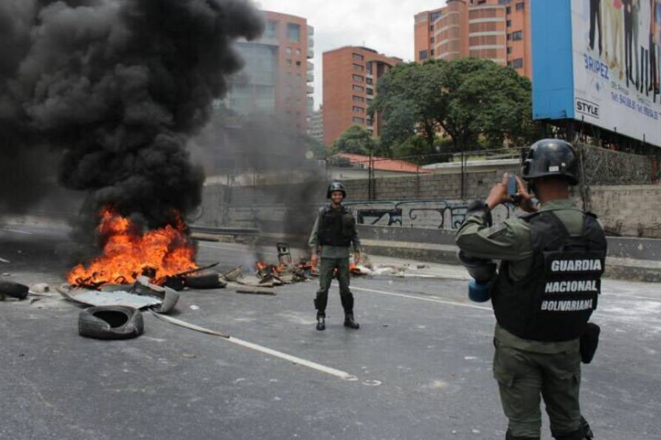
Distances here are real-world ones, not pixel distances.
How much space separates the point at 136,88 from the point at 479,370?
9587mm

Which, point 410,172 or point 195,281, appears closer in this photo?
point 195,281

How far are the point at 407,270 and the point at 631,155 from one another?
14.5m

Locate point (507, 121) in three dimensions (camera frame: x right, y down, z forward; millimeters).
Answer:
(13236, -7411, 38605)

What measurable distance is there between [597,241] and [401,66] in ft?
155

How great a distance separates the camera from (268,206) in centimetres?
1565

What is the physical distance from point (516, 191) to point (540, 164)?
0.15 metres

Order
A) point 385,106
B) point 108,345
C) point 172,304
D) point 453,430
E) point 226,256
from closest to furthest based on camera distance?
point 453,430 < point 108,345 < point 172,304 < point 226,256 < point 385,106

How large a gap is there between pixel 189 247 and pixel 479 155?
45.1 ft

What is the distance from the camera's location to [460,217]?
16666mm

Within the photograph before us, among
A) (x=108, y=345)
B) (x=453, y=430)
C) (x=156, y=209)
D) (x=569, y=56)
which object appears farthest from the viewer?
(x=569, y=56)

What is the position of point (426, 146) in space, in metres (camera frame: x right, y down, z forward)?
(8.50, -6.57, 45.87)

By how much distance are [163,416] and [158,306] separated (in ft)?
11.9

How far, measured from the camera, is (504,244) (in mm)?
2115

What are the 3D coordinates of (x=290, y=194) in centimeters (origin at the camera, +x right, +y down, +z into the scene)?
(-108, -70, 1390)

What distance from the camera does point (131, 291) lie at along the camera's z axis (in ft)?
24.2

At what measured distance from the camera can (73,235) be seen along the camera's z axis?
35.9 ft

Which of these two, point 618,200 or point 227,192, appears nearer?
point 618,200

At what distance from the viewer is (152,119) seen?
36.7 ft

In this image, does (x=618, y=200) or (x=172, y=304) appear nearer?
(x=172, y=304)

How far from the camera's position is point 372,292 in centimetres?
872

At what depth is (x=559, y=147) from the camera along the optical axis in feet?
7.34

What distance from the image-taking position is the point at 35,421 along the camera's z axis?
3.22 m
